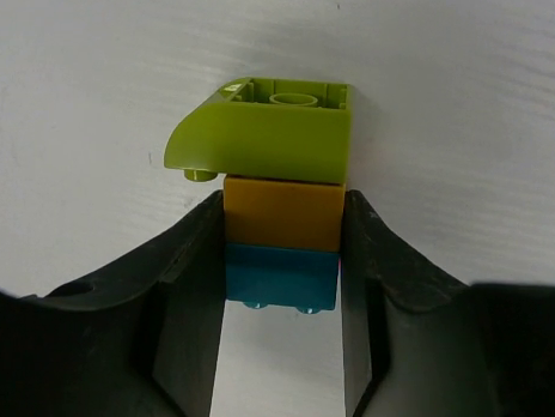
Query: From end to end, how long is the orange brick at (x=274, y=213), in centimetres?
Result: 3.0 cm.
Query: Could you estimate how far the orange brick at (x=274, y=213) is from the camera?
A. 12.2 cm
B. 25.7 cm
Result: A.
